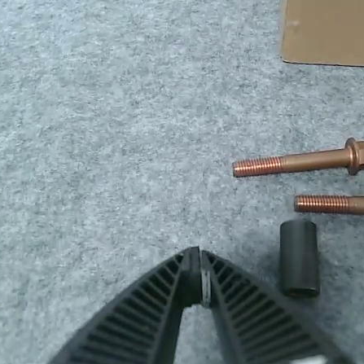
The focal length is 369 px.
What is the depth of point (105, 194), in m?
0.158
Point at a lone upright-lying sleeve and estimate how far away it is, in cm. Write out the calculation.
Location: (299, 258)
Edges: (299, 219), (299, 296)
Size in pixels = 296 − 219 = 77 px
True size ≈ 2.9 cm
Depth = focal length × true size ÷ size in pixels = 369 × 2.9 ÷ 77 = 13.9 cm
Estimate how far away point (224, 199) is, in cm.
15.8
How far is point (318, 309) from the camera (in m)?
0.148
